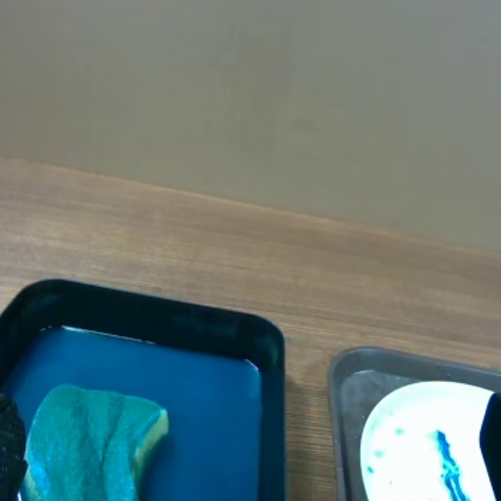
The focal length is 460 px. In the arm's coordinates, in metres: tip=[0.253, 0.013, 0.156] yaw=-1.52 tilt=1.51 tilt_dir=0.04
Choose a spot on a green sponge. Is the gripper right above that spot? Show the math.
Green sponge: pixel (90, 447)
Going straight down, the gripper lands: below the image
Gap right in the image ≈ -0.057 m
Gap up in the image ≈ 0.085 m
Image right, in the arm's axes = (cos(yaw), sin(yaw)) = (cos(-1.52), sin(-1.52)) = (0.051, -0.999)
Image up, in the arm's axes = (-sin(yaw), cos(yaw)) = (0.999, 0.051)
Move = gap right · image right + gap up · image up = -0.057 · (0.051, -0.999) + 0.085 · (0.999, 0.051) = (0.082, 0.061) m
Target = tip + move = (0.253, 0.013) + (0.082, 0.061) = (0.335, 0.074) m
Distance to move = √(0.082² + 0.061²) = 0.102 m
Lined up (within 0.02 m)? 0.102 ≥ 0.02, so no
